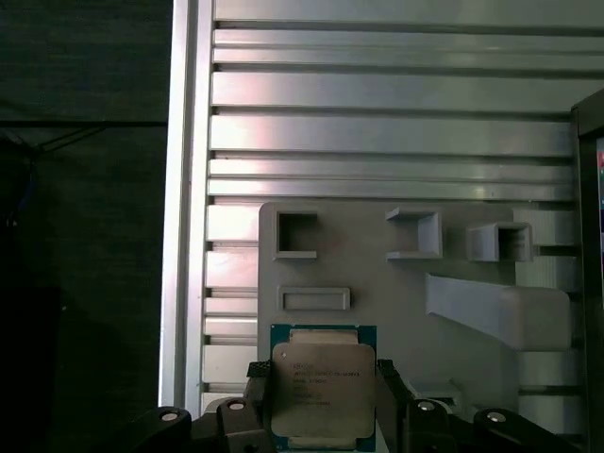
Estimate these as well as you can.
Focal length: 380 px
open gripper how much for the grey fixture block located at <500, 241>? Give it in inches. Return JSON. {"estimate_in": 1.9}
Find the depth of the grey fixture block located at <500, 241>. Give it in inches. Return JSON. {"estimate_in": 11.9}
